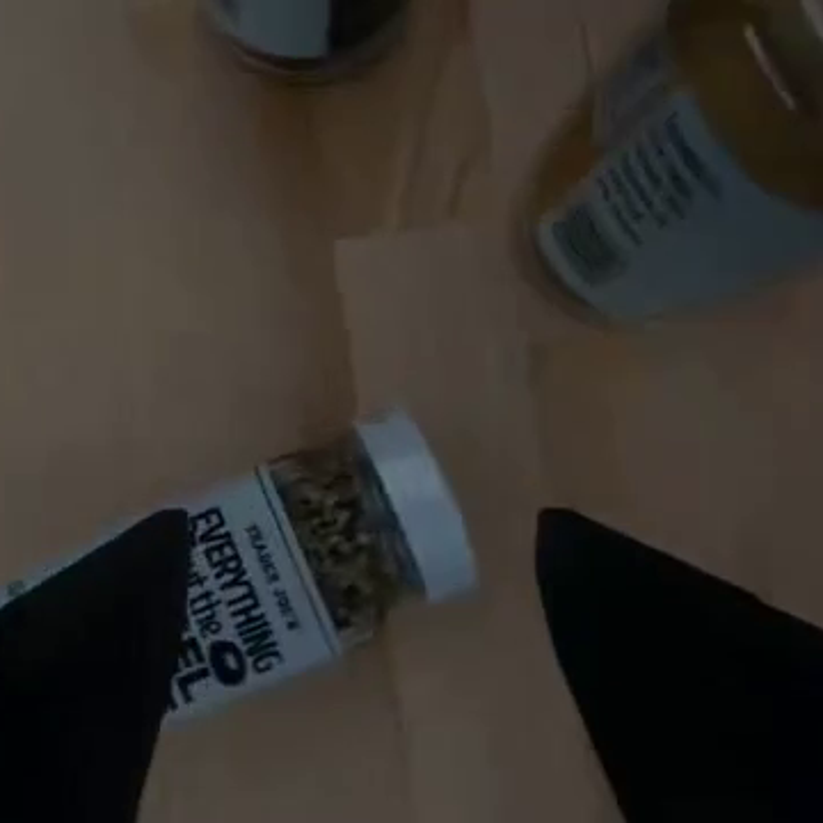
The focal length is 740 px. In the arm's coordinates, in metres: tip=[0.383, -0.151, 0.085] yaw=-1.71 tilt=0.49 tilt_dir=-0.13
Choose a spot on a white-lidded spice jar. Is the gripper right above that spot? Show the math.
White-lidded spice jar: at (250, 581)
Spot straight below the gripper: (352, 540)
Error right in the image ≈ -0.021 m
Error up in the image ≈ -0.008 m
Image right, in the arm's axes = (cos(yaw), sin(yaw)) = (cos(-1.71), sin(-1.71)) = (-0.139, -0.990)
Image up, in the arm's axes = (-sin(yaw), cos(yaw)) = (0.990, -0.139)
Move = error right * image right + error up * image up = -0.021 * (-0.139, -0.990) + (-0.008) * (0.990, -0.139) = (-0.005, 0.022) m
Goal = tip + move = (0.383, -0.151) + (-0.005, 0.022) = (0.378, -0.129) m
Distance to move = sqrt((-0.005)^2 + 0.022^2) = 0.023 m
Lined up (within 0.02 m)? 0.023 >= 0.02, so no
